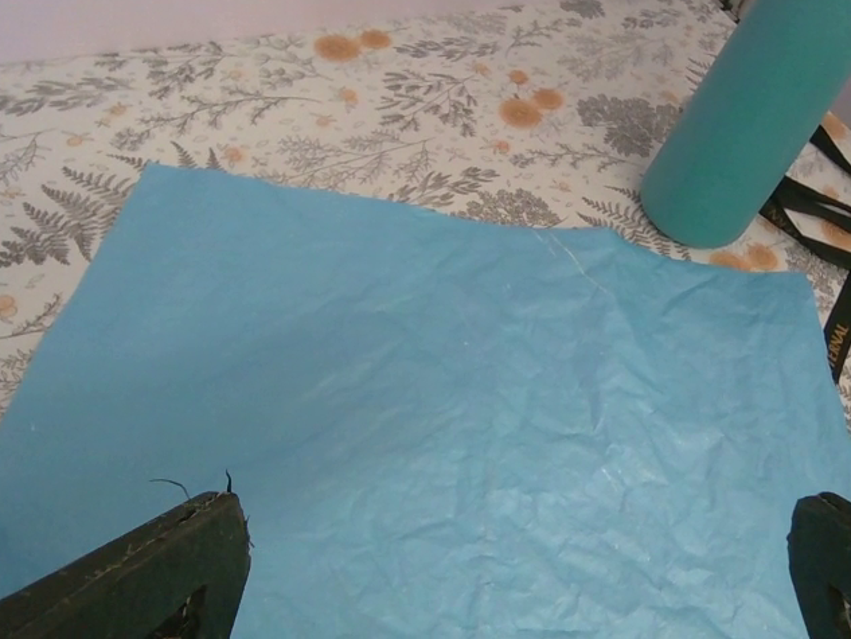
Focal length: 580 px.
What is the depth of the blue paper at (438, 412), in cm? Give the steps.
Real span ≈ 52.8 cm
Opposite edges: (18, 394), (846, 430)
Apparent span = √((846 - 18)² + (430 - 394)²) = 829 px
Distance = focal length · real span / apparent span = 580 · 52.8 / 829 = 36.9 cm
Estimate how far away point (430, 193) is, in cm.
46.6
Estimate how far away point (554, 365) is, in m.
0.40
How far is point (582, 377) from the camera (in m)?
0.40
